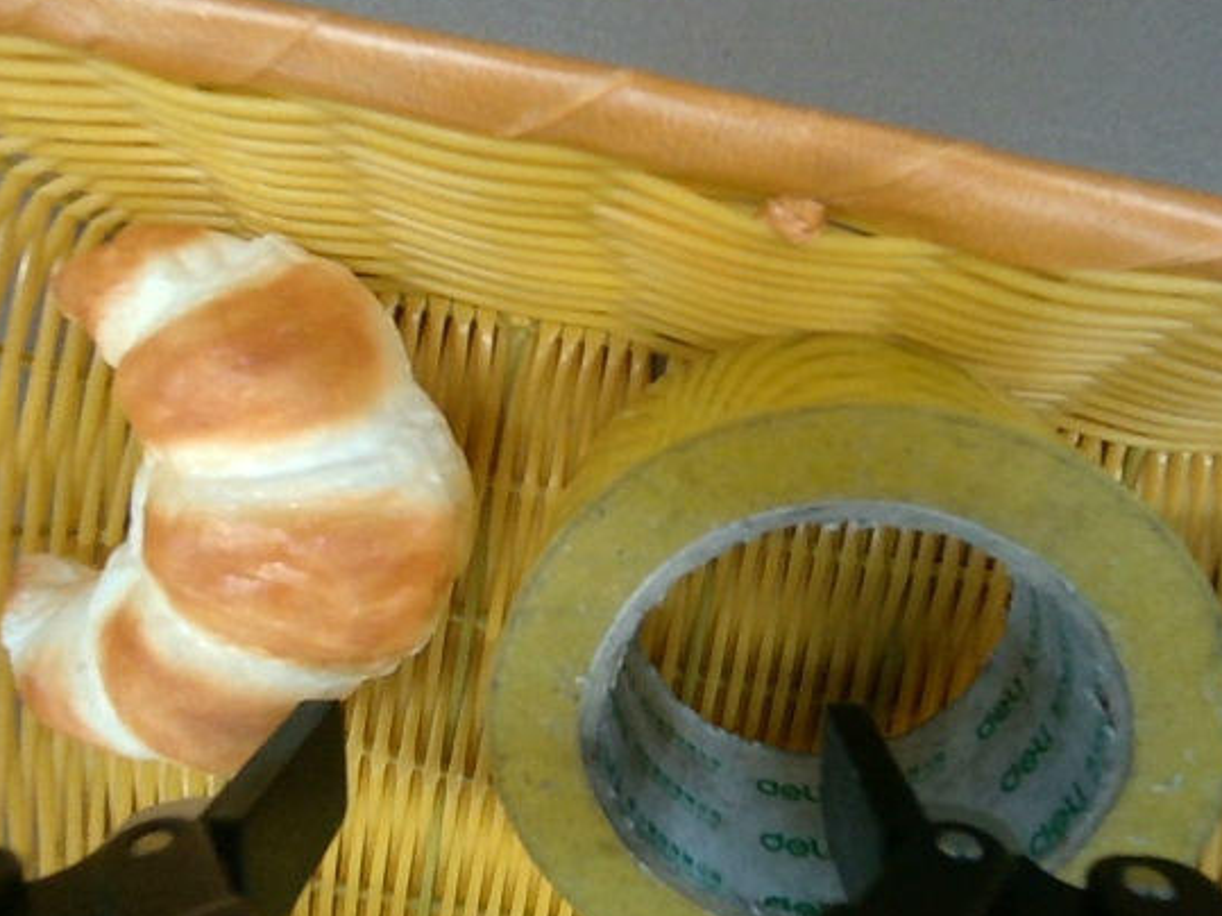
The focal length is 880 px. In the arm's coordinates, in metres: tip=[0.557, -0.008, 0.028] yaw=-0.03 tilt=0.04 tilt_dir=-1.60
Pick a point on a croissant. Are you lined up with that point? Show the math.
Croissant: at (268, 490)
Spot straight below the gripper: (582, 761)
Error right in the picture ~ -0.047 m
Error up in the picture ~ 0.057 m
Picture right, in the arm's axes = (cos(yaw), sin(yaw)) = (cos(-0.03), sin(-0.03)) = (1.000, -0.030)
Picture up, in the arm's axes = (-sin(yaw), cos(yaw)) = (0.030, 1.000)
Move = error right * picture right + error up * picture up = -0.047 * (1.000, -0.030) + 0.057 * (0.030, 1.000) = (-0.045, 0.058) m
Goal = tip + move = (0.557, -0.008) + (-0.045, 0.058) = (0.512, 0.050) m
Distance to move = sqrt((-0.045)**2 + 0.058**2) = 0.073 m
Lined up (within 0.02 m)? 0.073 >= 0.02, so no
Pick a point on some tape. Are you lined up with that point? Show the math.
Tape: at (883, 459)
Spot straight below the gripper: (582, 761)
Error right in the picture ~ 0.045 m
Error up in the picture ~ 0.062 m
Picture right, in the arm's axes = (cos(yaw), sin(yaw)) = (cos(-0.03), sin(-0.03)) = (1.000, -0.030)
Picture up, in the arm's axes = (-sin(yaw), cos(yaw)) = (0.030, 1.000)
Move = error right * picture right + error up * picture up = 0.045 * (1.000, -0.030) + 0.062 * (0.030, 1.000) = (0.047, 0.061) m
Goal = tip + move = (0.557, -0.008) + (0.047, 0.061) = (0.604, 0.053) m
Distance to move = sqrt(0.047**2 + 0.061**2) = 0.077 m
Lined up (within 0.02 m)? 0.077 >= 0.02, so no
